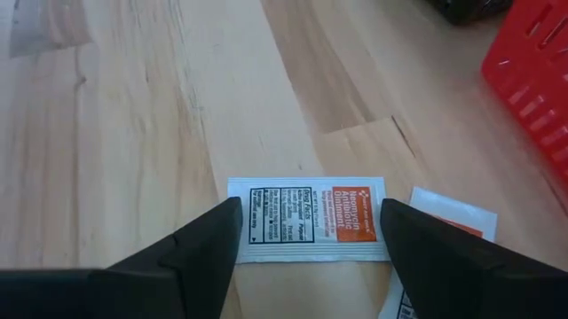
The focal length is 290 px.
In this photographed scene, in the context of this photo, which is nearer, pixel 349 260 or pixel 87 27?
pixel 349 260

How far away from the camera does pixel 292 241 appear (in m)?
0.104

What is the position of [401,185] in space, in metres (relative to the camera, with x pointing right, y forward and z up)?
(0.046, 0.113, -0.010)

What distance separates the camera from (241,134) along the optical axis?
0.396 ft

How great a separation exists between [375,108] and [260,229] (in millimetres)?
71

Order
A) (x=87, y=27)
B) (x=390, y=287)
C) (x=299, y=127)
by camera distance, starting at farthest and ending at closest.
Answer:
(x=87, y=27) > (x=299, y=127) > (x=390, y=287)

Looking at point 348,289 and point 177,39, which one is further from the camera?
point 177,39

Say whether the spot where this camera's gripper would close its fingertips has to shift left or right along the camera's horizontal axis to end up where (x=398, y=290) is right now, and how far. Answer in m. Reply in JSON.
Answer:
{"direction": "right", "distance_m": 0.029}

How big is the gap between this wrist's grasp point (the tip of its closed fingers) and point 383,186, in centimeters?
3.0

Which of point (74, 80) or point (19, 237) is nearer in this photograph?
point (19, 237)

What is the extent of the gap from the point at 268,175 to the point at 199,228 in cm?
4.1

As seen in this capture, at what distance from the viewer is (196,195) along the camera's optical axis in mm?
111

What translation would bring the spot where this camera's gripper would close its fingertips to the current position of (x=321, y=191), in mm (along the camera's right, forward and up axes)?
(4, 2, 6)

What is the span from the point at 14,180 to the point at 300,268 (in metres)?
0.116

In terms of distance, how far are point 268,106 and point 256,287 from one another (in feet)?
0.238

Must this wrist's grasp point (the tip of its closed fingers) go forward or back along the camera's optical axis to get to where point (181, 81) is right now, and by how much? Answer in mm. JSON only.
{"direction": "forward", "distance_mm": 21}

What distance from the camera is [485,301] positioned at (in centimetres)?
5.8

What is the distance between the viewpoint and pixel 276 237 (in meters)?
0.105

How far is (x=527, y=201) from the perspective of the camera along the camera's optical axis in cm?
11.0

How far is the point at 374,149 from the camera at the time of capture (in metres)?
0.118

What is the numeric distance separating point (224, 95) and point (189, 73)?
2.1cm

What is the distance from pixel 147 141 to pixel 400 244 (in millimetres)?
104

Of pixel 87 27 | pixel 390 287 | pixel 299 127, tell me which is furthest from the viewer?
pixel 87 27

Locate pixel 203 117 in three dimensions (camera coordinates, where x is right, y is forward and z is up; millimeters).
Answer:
(-35, 123, 18)

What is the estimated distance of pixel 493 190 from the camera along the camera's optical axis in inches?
4.41

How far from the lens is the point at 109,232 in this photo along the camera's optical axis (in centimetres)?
10.5

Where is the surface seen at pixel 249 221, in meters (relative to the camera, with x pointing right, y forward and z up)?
(-0.013, 0.107, -0.023)
